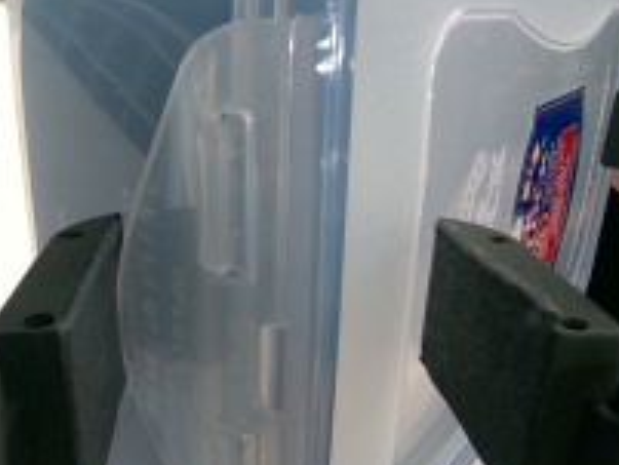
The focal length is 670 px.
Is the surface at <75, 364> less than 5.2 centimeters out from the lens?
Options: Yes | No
No
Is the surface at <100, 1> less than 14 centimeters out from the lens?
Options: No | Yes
Yes
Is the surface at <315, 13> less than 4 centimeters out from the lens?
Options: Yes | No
No
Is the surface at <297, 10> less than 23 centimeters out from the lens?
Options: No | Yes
Yes
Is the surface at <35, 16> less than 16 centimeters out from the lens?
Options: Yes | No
Yes
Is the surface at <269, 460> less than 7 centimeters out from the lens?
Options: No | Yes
No
